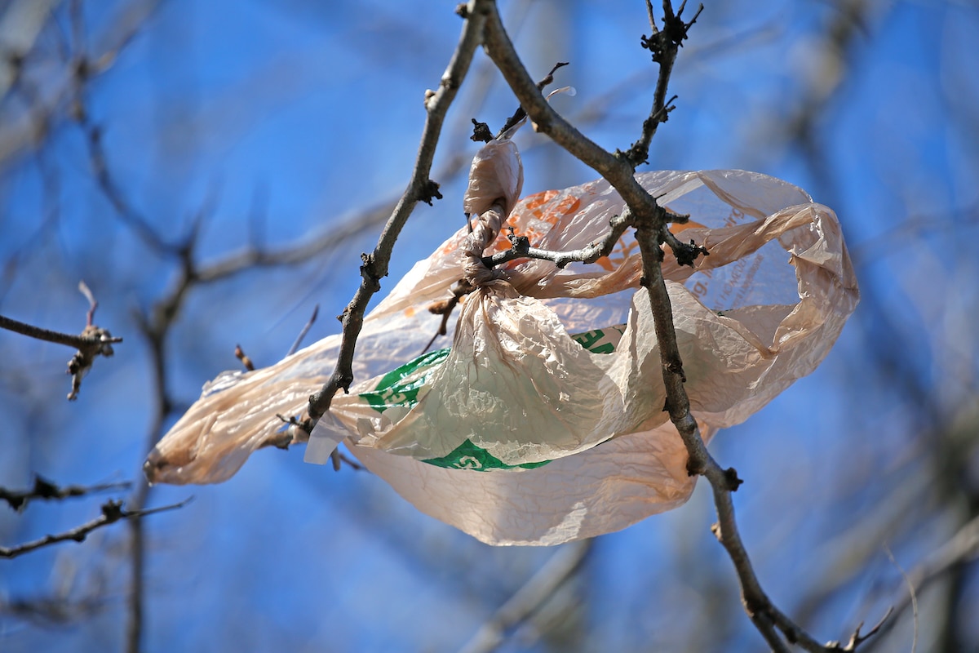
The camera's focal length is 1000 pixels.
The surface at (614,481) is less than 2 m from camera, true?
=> Yes.
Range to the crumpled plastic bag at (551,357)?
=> 0.582 m.
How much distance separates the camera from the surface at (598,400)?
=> 0.578 m.
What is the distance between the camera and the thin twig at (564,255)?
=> 0.540 m.
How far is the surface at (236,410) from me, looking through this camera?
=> 0.667 m.
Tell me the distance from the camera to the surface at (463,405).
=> 0.605 m.
